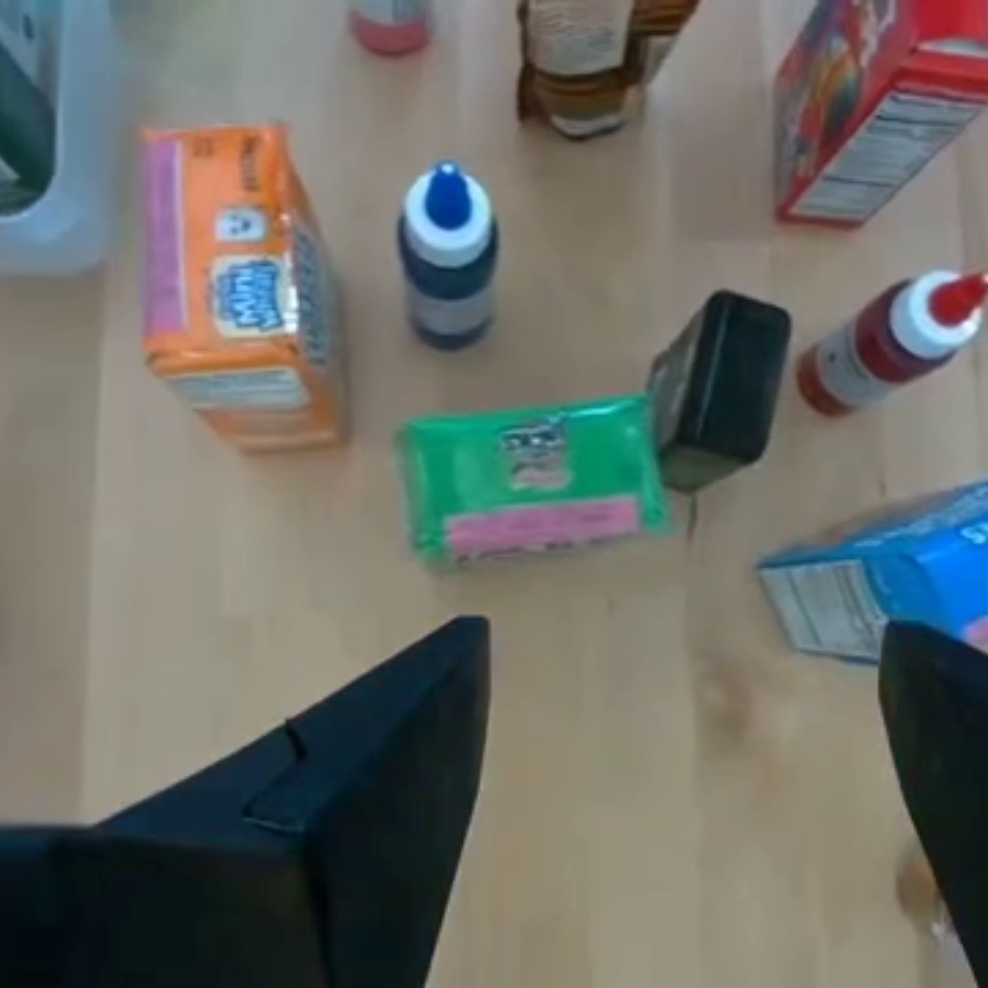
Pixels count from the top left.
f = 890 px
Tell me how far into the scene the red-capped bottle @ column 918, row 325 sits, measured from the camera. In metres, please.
0.305m.
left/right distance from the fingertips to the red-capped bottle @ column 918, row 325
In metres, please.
0.098m to the right.
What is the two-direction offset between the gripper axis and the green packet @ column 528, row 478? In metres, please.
0.031m to the left, then 0.022m down.
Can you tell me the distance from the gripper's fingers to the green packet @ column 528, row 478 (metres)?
0.140m.
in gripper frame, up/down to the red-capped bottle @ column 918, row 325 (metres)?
0.009m up.
